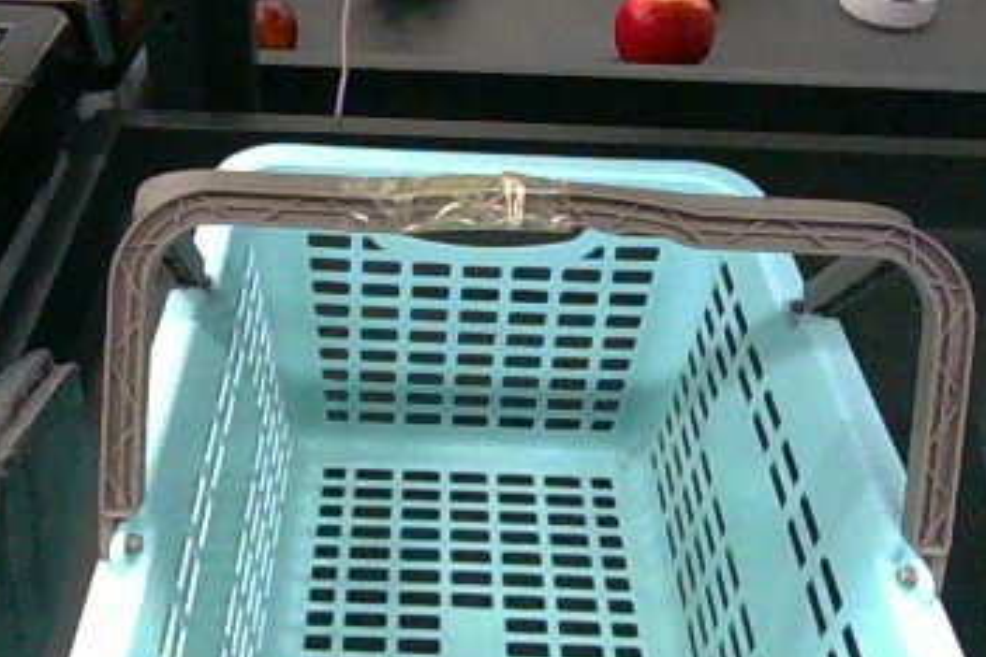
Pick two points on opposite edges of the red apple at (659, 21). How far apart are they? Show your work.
Actual size ≈ 9.4 cm
Edge pixels: (616, 21), (714, 21)
Apparent size = 714 - 616 = 98 px
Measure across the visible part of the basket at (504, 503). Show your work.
Actual size ≈ 28.6 cm
Edge pixels: (102, 487), (953, 487)
Apparent size = 953 - 102 = 851 px
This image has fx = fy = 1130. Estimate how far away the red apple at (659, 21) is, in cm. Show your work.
Depth = focal length × actual size / apparent size = 1130 × 9.4 / 98 = 108.4 cm
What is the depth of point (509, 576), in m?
0.609
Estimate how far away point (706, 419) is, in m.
0.584
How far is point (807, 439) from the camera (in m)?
0.464
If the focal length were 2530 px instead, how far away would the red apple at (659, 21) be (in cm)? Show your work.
Depth = focal length × actual size / apparent size = 2530 × 9.4 / 98 = 242.7 cm
